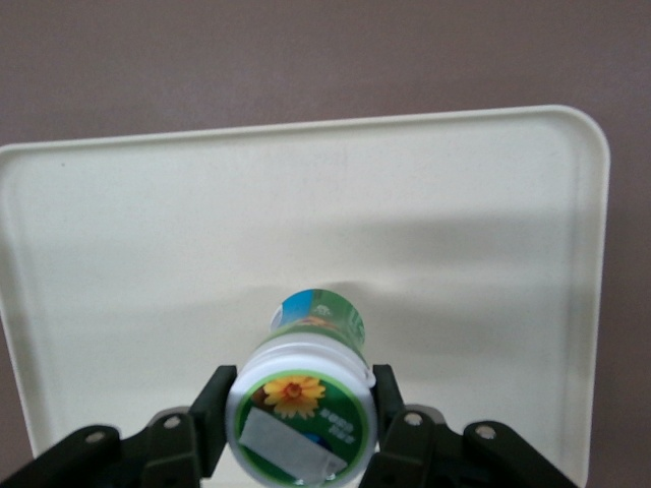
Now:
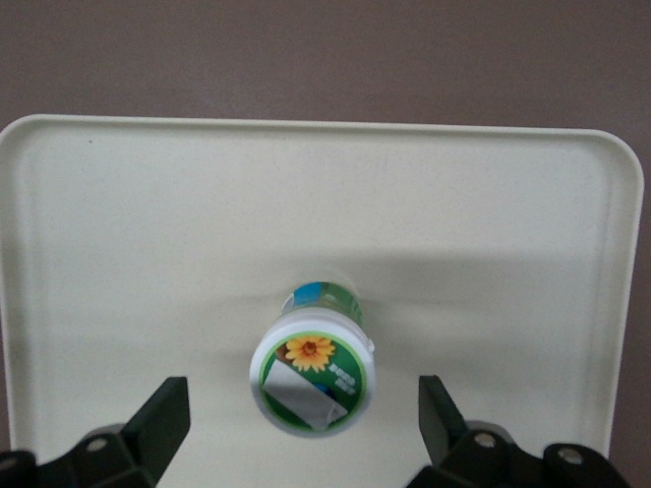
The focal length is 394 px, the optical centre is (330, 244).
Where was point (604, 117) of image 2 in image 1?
[566, 89]
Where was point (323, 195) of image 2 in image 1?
[288, 196]
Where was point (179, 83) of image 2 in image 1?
[138, 100]
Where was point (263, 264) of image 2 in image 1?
[238, 267]
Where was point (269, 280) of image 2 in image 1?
[245, 281]
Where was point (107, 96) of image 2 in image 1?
[73, 119]
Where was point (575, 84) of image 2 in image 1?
[532, 58]
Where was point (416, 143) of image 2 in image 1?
[374, 136]
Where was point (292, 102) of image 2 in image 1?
[248, 106]
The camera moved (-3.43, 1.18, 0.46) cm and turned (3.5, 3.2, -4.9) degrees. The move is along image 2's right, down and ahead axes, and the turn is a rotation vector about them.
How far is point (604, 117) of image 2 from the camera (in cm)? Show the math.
Match in image 1: (566, 89)
Lens distortion: small
With the camera's turn undone = (566, 89) rotated by (-3.5, -3.2, 4.9) degrees = (543, 139)
Parallax in x = 543 − 604 = -61 px
Pixels from centre = 543 − 330 = 213 px
Depth = (focal length × move right − pixels from centre × move ahead) / parallax = (394 × (-3.43) − 213 × 0.46) / (-61) = (-1351.42 − 97.98) / (-61) = -1449.4 / (-61) = 23.8 cm
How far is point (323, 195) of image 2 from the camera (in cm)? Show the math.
Match in image 1: (288, 196)
Lens distortion: small
With the camera's turn undone = (288, 196) rotated by (-3.5, -3.2, 4.9) degrees = (269, 216)
Parallax in x = 269 − 323 = -54 px
Pixels from centre = 269 − 330 = -61 px
Depth = (focal length × move right − pixels from centre × move ahead) / parallax = (394 × (-3.43) − (-61) × 0.46) / (-54) = (-1351.42 − (-28.06)) / (-54) = -1323.36 / (-54) = 24.5 cm
